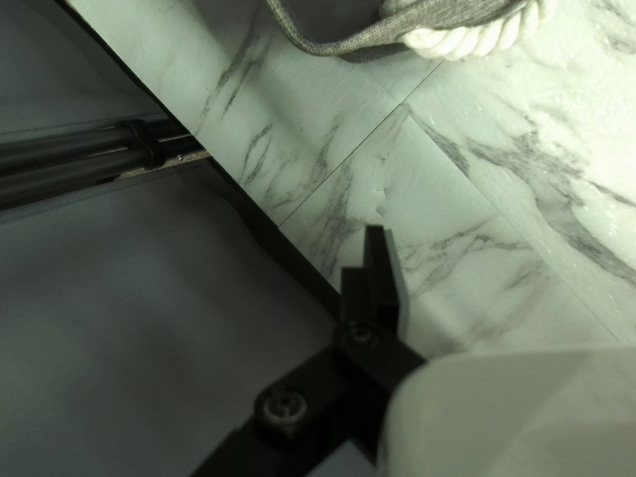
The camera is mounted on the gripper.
Is it the case that point (454, 350) lies farther from the camera than point (227, 373)?
Answer: Yes.
Estimate the true distance between point (520, 413) and point (452, 255). [inches] Number only.
Answer: 13.4
Need the farther of point (5, 203) and point (445, 376) from the camera.
Answer: point (5, 203)
Tell me the distance from the viewpoint to point (589, 56). [inches] Number only.
Answer: 12.7
Work out how far point (520, 413) is from the camera's viewpoint. [inches] Number only.
Answer: 2.6
How far off is point (452, 255) from whoever took this picture? [inches] Number only.
Answer: 15.6
How much is the distance from point (454, 350) to point (445, 376)? [inches] Number only.
Answer: 14.5
